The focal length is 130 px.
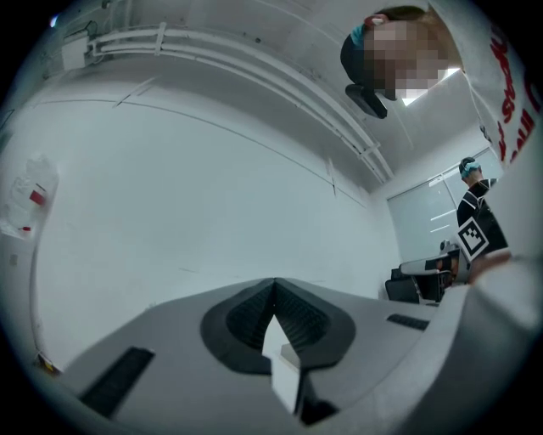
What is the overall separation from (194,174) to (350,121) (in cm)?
170.2

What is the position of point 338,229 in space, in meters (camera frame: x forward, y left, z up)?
(1.190, -0.656, -0.132)

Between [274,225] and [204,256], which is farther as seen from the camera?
[274,225]

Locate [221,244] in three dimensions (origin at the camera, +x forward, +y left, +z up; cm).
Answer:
(63.4, 26.2, -14.4)

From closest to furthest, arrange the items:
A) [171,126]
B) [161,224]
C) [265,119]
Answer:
[161,224] → [171,126] → [265,119]

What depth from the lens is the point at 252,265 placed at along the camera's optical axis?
677 millimetres

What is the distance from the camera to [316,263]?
35.73 inches

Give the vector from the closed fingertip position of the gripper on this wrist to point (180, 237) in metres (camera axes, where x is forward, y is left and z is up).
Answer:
(0.430, 0.452, -0.048)

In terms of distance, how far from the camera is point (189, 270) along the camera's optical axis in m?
0.515

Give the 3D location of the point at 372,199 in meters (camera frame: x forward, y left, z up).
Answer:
(2.125, -1.974, 0.341)

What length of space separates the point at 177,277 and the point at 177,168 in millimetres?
589

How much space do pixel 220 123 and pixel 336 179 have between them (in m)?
1.465

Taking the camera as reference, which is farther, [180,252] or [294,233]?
[294,233]

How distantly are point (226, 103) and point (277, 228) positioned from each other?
54.82 inches

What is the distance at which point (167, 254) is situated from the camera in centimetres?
48.6

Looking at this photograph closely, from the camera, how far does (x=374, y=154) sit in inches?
60.01

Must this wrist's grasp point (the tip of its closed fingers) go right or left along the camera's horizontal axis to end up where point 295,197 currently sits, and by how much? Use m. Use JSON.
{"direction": "right", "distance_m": 0.183}

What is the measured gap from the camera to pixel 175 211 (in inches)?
22.06

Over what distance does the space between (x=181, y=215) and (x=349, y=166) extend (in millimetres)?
2601

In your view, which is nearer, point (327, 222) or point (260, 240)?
point (260, 240)

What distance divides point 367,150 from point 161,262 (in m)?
2.386

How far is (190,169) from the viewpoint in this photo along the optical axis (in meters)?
0.662

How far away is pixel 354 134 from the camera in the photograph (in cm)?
132.0

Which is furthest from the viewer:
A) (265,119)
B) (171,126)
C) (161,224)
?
(265,119)

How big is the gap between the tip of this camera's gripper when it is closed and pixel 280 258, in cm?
70.0

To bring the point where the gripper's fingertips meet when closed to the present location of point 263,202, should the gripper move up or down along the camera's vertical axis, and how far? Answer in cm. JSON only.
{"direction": "up", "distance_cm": 14.7}

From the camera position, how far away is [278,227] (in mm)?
847
